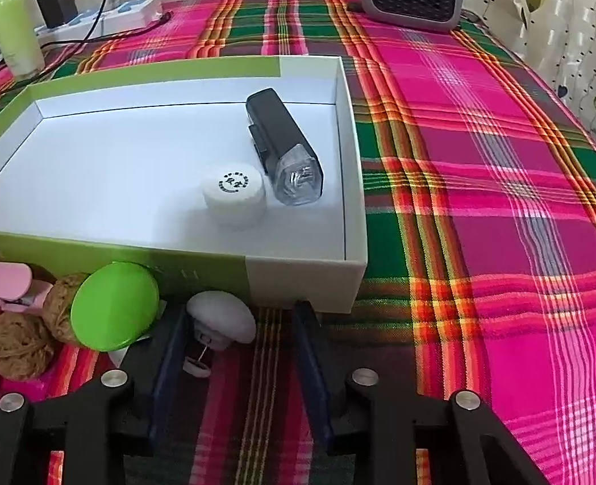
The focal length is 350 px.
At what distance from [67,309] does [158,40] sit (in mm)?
317

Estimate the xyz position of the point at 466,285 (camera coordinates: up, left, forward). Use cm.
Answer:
(-1.9, -7.4, 13.9)

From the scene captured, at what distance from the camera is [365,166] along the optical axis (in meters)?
0.181

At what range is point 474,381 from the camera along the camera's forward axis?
0.114 m

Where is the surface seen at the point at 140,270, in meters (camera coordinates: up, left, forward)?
(-0.010, 0.052, 0.107)

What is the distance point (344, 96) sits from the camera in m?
0.173

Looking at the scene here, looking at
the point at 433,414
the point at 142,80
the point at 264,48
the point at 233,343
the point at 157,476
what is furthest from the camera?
the point at 264,48

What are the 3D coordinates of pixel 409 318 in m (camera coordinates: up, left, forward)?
(-0.030, -0.044, 0.131)

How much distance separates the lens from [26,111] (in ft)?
0.647

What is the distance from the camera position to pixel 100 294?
0.100 metres

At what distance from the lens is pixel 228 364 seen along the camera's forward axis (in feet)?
0.394

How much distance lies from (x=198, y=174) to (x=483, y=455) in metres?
0.171

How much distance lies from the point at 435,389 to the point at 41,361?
0.485 feet

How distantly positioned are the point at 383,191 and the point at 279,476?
132mm

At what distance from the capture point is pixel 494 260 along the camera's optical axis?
0.480ft

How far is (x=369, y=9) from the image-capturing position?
31.7 cm

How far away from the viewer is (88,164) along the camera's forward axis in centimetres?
18.2

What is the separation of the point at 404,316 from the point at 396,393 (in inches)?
2.29

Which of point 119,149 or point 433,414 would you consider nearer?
point 433,414

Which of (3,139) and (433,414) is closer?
(433,414)

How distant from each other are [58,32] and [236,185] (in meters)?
0.424

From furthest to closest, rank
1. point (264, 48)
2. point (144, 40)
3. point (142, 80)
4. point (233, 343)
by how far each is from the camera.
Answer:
point (144, 40) → point (264, 48) → point (142, 80) → point (233, 343)

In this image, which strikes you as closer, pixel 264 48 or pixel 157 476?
pixel 157 476
